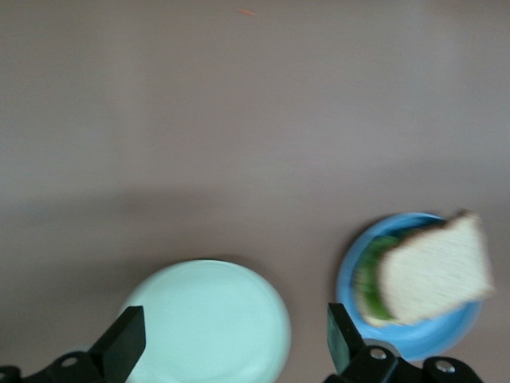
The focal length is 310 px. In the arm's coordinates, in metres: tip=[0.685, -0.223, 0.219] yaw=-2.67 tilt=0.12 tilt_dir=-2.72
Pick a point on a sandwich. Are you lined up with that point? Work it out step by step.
Sandwich: pixel (434, 267)
Spot straight below the gripper: (228, 228)
Gap right in the picture ≈ 0.252 m
Gap up in the picture ≈ -0.052 m
Picture right, in the arm's axes = (cos(yaw), sin(yaw)) = (cos(-2.67), sin(-2.67)) = (-0.891, -0.454)
Picture up, in the arm's axes = (-sin(yaw), cos(yaw)) = (0.454, -0.891)
Move = gap right × picture right + gap up × picture up = 0.252 × (-0.891, -0.454) + (-0.052) × (0.454, -0.891) = (-0.248, -0.068) m
Target = tip + move = (0.685, -0.223) + (-0.248, -0.068) = (0.437, -0.291) m
Distance to move = √((-0.248)² + (-0.068)²) = 0.257 m
Lined up (within 0.02 m)? 0.257 ≥ 0.02, so no
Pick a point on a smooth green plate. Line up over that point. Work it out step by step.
Smooth green plate: pixel (211, 320)
Spot straight below the gripper: (228, 228)
Gap right in the picture ≈ -0.025 m
Gap up in the picture ≈ -0.115 m
Picture right, in the arm's axes = (cos(yaw), sin(yaw)) = (cos(-2.67), sin(-2.67)) = (-0.891, -0.454)
Picture up, in the arm's axes = (-sin(yaw), cos(yaw)) = (0.454, -0.891)
Move = gap right × picture right + gap up × picture up = -0.025 × (-0.891, -0.454) + (-0.115) × (0.454, -0.891) = (-0.030, 0.114) m
Target = tip + move = (0.685, -0.223) + (-0.030, 0.114) = (0.655, -0.109) m
Distance to move = √((-0.030)² + 0.114²) = 0.118 m
Lined up before the move (within 0.02 m)? 0.118 ≥ 0.02, so no
